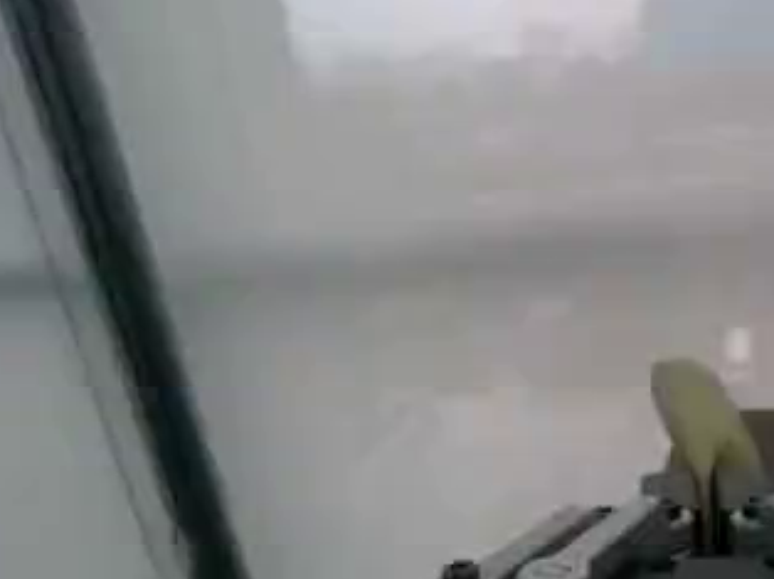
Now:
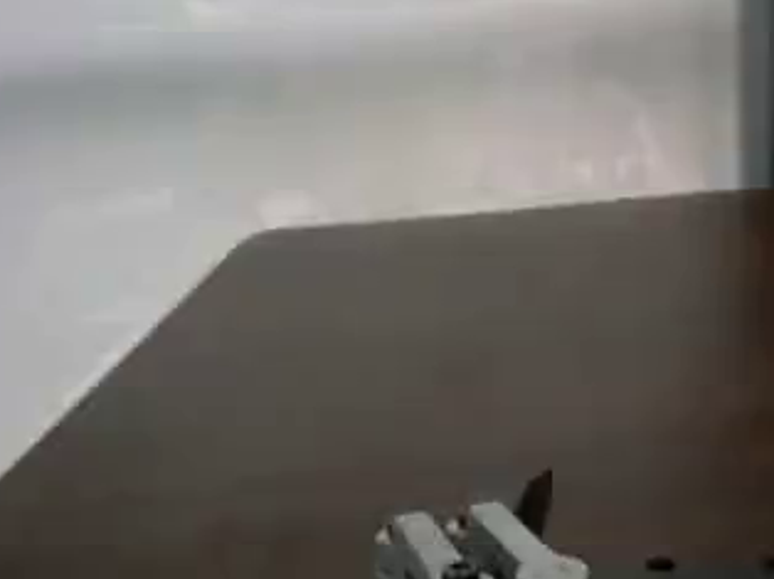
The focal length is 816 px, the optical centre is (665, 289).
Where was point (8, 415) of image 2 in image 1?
[414, 570]
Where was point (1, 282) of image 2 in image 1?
[425, 444]
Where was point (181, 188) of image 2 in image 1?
[595, 361]
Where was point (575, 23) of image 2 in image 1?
out of view
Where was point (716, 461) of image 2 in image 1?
out of view
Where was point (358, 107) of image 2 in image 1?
out of view
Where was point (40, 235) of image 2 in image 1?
[464, 401]
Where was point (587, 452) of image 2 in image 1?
out of view
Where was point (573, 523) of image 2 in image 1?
out of view
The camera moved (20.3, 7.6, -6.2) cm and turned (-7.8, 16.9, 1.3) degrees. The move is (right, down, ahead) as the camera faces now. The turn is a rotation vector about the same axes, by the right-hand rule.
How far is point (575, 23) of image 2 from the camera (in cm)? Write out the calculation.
Match in image 1: out of view, so can't triangulate
Depth ≈ 87.2 cm
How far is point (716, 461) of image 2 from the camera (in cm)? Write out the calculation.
Match in image 1: out of view, so can't triangulate
Depth ≈ 41.1 cm
